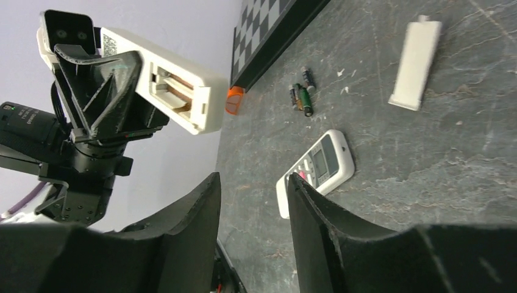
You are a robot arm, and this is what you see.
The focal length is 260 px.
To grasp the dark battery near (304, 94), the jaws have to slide right.
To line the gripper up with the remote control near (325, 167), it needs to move 7.1 cm right.
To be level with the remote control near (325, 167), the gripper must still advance 7.1 cm.
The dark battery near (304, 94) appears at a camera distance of 34.3 cm.
